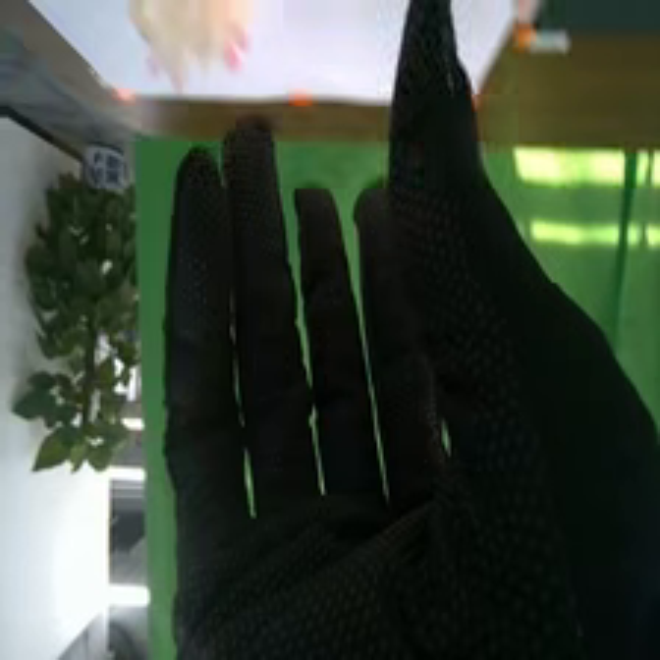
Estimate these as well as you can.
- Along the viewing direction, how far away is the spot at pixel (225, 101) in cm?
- 29.7cm
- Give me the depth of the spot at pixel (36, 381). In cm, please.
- 225.4cm
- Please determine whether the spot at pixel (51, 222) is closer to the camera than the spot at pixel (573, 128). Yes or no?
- no
